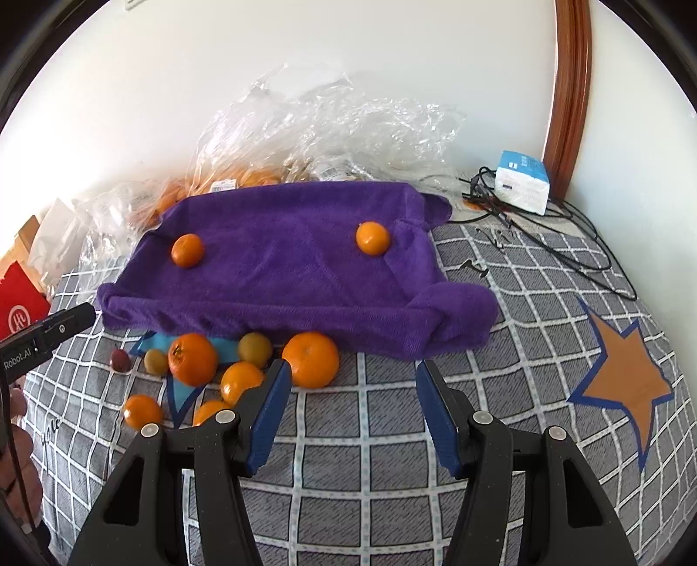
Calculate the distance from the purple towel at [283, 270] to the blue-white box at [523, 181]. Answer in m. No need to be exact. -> around 0.36 metres
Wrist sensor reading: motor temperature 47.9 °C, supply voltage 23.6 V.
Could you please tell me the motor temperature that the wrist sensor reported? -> The reported motor temperature is 47.9 °C.
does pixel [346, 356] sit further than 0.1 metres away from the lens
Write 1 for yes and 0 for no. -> 1
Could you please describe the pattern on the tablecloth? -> It has a grid of pale crossing lines on a grey background, with large star shapes as well.
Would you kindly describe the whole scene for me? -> A cloth-covered table stands against a pale wall, with a folded towel and several round fruits on it. Clear plastic packaging, a small box and some black cables lie towards the back. Dark gripper fingers reach in from the bottom, and part of a hand holding a device shows at the left edge.
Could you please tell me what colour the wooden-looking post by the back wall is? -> Reddish brown
